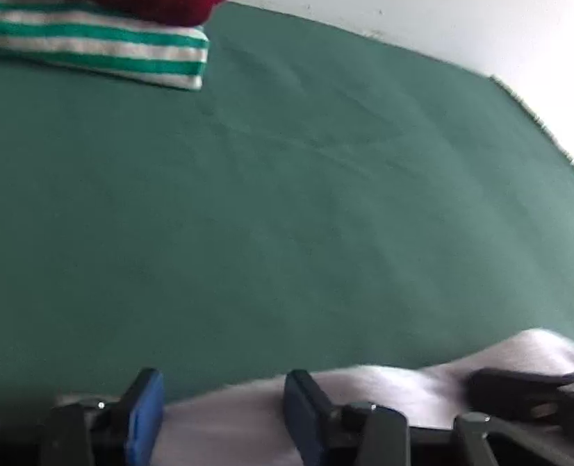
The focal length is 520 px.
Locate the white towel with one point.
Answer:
(241,455)

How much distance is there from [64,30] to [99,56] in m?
0.028

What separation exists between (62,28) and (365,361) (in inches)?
9.93

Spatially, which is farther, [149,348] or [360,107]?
[360,107]

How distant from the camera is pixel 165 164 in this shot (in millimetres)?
256

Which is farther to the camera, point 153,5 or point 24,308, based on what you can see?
point 153,5

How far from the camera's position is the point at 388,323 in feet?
0.763

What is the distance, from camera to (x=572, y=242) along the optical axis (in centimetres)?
38.4

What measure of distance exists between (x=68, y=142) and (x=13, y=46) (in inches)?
3.57

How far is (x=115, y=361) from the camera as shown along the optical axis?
0.551ft

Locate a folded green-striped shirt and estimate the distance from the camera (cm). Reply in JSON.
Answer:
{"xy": [18, 35], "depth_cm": 26.3}

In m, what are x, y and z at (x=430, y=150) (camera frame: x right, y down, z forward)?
(0.113, -0.065, 0.388)

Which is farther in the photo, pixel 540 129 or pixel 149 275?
pixel 540 129

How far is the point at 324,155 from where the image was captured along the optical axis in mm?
320

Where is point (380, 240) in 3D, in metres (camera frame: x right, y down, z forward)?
(0.051, 0.004, 0.277)

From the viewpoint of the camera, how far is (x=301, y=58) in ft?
1.406

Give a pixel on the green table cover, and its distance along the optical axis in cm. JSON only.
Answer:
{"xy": [136, 212], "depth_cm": 22.5}

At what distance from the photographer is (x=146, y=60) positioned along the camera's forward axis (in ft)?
0.981

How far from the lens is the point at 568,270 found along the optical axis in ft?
1.138

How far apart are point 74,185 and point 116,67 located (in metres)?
0.110
